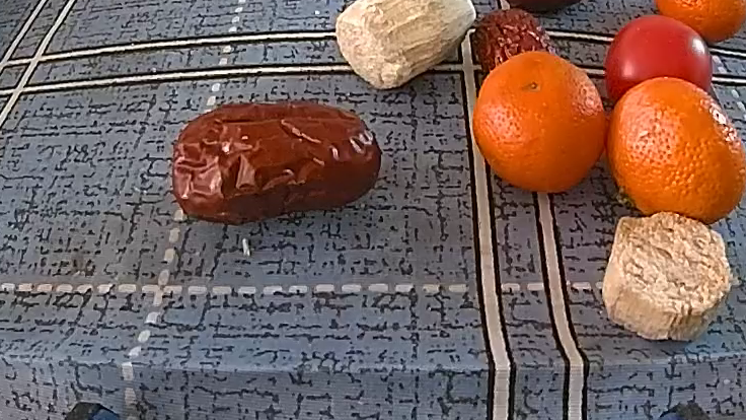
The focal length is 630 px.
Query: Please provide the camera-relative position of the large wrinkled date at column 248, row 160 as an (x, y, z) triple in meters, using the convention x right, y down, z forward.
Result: -0.028, -0.013, 0.123
